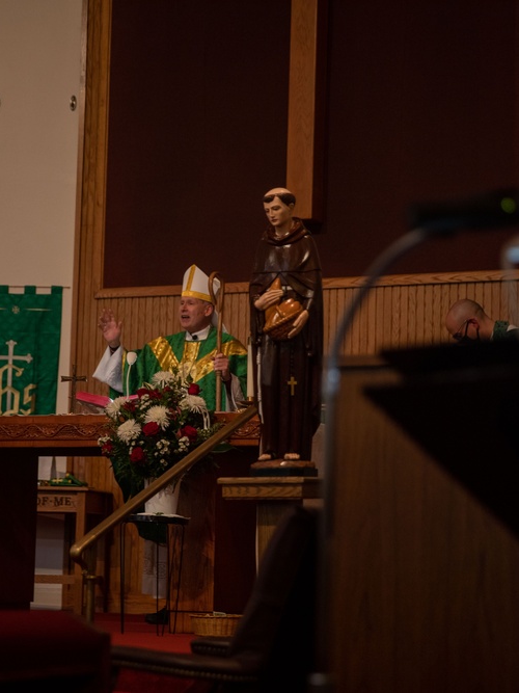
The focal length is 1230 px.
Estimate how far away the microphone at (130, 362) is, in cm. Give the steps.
Opposite edges: (132, 350), (126, 395)
Real span across the line of sight ≈ 30.1 cm
Span in pixels = √((132 − 126)² + (395 − 350)²) = 45 px
Distance from the camera = focal length × real span ÷ span in pixels = 1230 × 30.1 ÷ 45 = 822.7 cm
